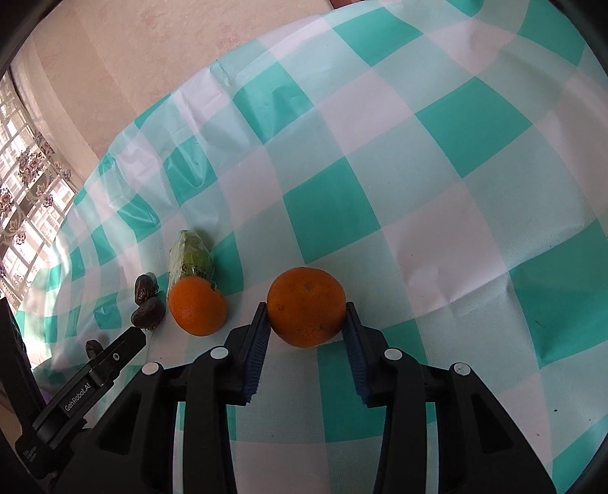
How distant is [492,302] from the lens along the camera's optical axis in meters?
0.085

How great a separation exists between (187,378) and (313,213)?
125 millimetres

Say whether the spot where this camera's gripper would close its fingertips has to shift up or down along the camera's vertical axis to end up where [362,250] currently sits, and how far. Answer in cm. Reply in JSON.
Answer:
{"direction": "up", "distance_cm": 3.8}

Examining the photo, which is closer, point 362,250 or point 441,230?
point 441,230

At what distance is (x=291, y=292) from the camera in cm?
10.6

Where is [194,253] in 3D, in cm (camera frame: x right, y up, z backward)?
(-8.9, -0.1, -17.1)

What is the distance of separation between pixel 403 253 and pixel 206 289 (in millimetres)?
126

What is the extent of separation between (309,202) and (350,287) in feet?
0.215

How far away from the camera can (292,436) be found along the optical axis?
0.308ft

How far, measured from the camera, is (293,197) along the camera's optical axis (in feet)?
0.548

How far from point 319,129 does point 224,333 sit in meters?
0.166

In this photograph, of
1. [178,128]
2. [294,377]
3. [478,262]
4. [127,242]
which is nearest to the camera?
[478,262]

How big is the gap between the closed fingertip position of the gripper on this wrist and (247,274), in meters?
0.071

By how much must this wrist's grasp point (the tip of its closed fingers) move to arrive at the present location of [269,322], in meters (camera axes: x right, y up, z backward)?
(-0.019, 0.002, 0.018)

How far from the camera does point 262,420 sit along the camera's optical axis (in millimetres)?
105

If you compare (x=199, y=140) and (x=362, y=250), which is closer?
(x=362, y=250)

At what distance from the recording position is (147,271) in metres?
0.250

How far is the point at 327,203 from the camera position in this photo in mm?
153

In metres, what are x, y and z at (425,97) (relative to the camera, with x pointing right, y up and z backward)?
(0.077, 0.100, -0.112)

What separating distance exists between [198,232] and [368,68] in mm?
213

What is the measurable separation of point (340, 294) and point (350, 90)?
0.475ft

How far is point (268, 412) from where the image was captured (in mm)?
108

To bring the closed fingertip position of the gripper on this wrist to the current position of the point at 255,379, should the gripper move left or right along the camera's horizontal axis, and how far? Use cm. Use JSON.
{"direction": "left", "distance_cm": 2.0}

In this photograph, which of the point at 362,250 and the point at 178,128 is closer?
the point at 362,250

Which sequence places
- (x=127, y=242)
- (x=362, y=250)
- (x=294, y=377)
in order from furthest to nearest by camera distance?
(x=127, y=242) > (x=362, y=250) > (x=294, y=377)

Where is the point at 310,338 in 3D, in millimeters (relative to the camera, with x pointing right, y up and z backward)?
(2, -40, -103)

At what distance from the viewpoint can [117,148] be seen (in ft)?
0.622
